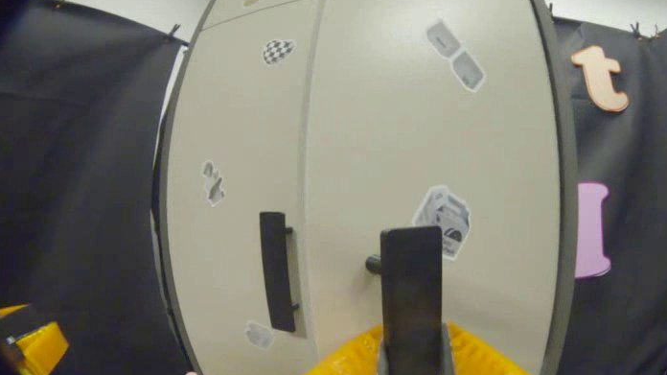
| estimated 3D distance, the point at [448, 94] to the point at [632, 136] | 82.5 cm |
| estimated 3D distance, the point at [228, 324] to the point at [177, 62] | 109.7 cm |
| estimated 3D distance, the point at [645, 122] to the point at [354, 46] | 95.5 cm |
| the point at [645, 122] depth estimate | 56.3 cm |
